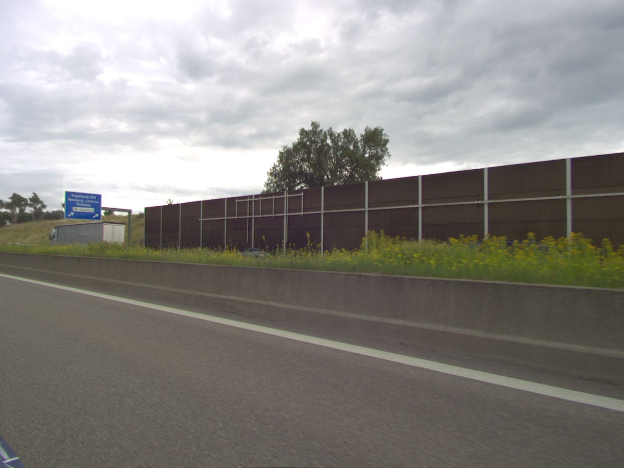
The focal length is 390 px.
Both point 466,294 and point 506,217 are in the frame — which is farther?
point 506,217

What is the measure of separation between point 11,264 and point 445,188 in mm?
28726

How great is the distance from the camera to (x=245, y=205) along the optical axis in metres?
45.6

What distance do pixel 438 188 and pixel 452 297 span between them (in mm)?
28104

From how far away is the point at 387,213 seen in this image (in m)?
34.3

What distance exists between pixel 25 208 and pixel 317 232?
45.0 metres

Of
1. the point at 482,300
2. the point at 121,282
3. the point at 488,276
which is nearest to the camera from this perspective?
the point at 482,300

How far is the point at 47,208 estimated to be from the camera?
56.4 m

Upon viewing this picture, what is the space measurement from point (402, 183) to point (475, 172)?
5.87 meters

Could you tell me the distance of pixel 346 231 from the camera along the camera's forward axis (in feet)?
121

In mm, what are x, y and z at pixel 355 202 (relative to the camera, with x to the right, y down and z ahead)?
(3980, -2798, 36336)

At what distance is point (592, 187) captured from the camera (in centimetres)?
2572

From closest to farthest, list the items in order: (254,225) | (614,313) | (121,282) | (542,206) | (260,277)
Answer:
1. (614,313)
2. (260,277)
3. (121,282)
4. (542,206)
5. (254,225)

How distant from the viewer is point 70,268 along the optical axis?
13.2 metres

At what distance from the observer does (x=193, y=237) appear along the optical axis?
5189cm

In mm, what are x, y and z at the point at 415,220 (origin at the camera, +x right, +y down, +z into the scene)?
(8477, -1057, 32761)

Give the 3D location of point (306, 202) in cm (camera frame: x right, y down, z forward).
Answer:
(-59, -312, 3996)

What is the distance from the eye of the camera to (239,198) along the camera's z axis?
152 ft

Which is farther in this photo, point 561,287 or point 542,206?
point 542,206

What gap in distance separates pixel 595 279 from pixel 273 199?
38393mm

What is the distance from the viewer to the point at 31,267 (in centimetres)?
1583

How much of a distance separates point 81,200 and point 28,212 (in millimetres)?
7643

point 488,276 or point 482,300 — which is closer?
point 482,300
